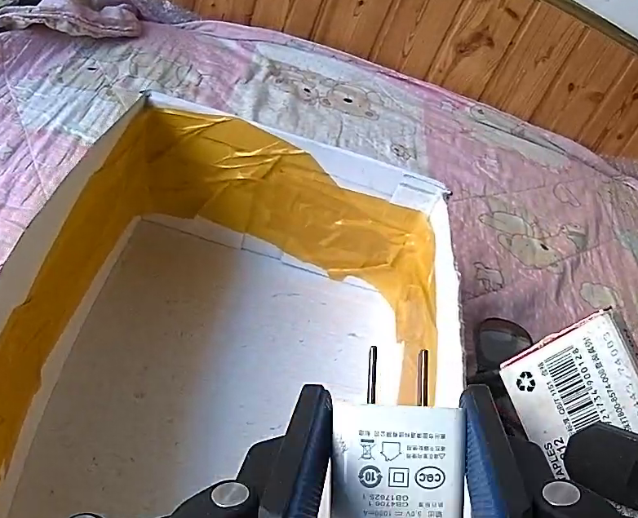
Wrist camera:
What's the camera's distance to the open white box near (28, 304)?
23.8 cm
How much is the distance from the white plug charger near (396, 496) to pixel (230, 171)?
28.9 cm
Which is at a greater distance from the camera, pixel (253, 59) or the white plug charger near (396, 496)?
pixel (253, 59)
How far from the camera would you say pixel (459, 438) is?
10.4 cm
